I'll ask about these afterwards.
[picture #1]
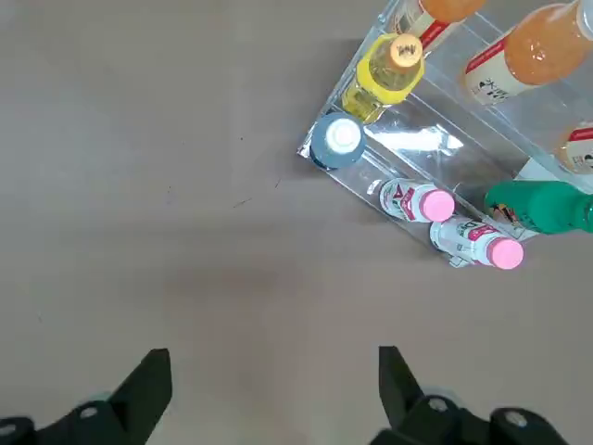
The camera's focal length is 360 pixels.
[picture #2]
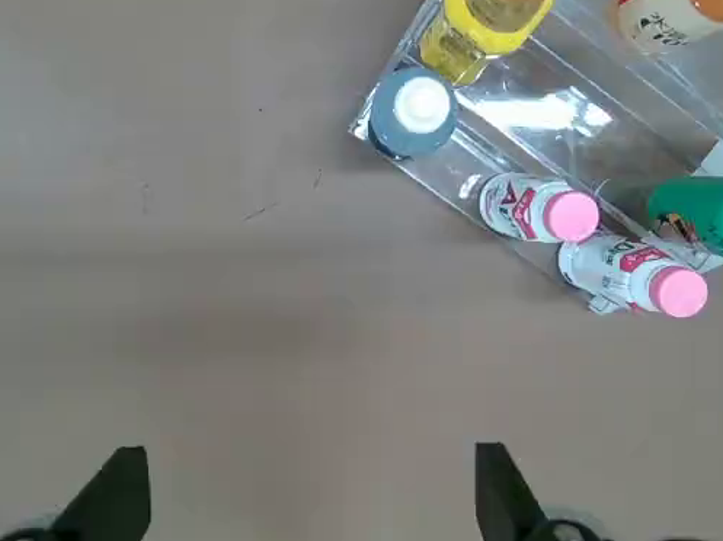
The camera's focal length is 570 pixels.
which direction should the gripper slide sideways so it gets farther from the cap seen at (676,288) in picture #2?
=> left
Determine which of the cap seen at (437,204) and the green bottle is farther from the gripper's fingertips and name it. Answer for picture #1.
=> green bottle
